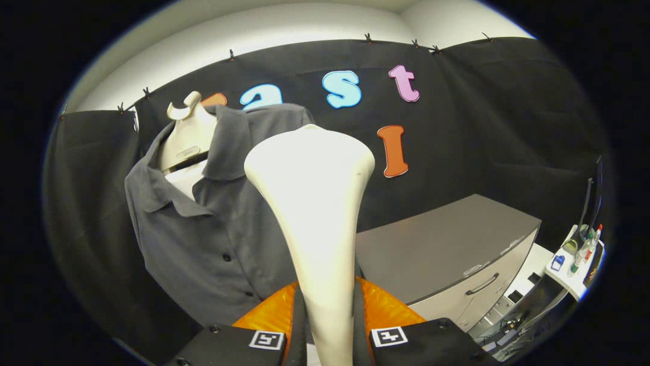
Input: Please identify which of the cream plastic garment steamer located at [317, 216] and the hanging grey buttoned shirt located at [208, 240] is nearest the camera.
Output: The cream plastic garment steamer is nearer.
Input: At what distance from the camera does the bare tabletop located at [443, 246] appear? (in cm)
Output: Somewhere near 39.4cm.
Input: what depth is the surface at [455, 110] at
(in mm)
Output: That's 1128mm.
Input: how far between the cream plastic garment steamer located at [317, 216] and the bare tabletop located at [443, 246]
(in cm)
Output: My estimate is 42.8cm.
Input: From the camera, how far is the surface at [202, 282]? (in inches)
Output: Depth: 11.1in.
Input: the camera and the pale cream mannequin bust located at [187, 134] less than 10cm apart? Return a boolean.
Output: false
